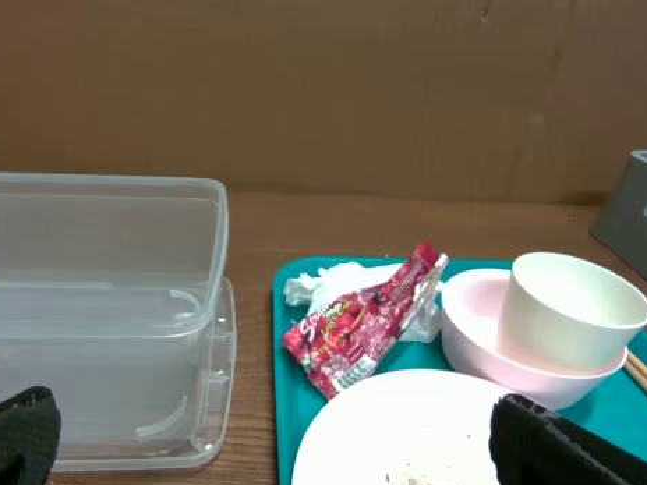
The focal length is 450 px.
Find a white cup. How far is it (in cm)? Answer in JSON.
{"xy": [565, 335], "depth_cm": 26.1}
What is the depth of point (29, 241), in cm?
38.3
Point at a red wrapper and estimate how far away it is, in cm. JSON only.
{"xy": [339, 342], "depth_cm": 31.6}
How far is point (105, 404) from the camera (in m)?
0.240
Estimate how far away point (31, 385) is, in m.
0.227
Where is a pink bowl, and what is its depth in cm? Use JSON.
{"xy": [473, 293], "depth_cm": 36.2}
